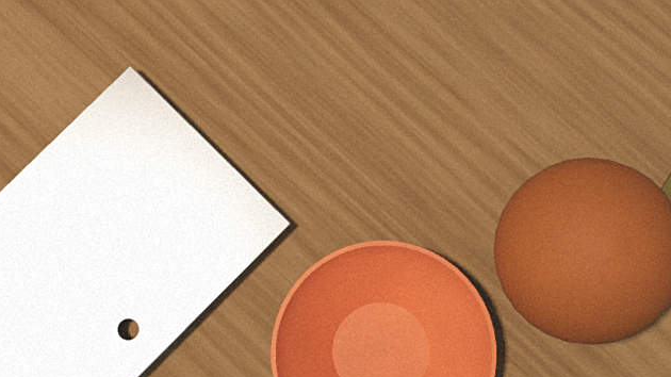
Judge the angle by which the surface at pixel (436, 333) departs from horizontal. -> roughly 41 degrees
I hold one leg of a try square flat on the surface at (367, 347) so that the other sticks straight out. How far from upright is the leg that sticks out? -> roughly 0 degrees
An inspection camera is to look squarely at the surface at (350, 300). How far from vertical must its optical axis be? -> roughly 41 degrees
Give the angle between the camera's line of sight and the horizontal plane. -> roughly 83 degrees
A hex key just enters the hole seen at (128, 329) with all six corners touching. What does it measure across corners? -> roughly 9 mm
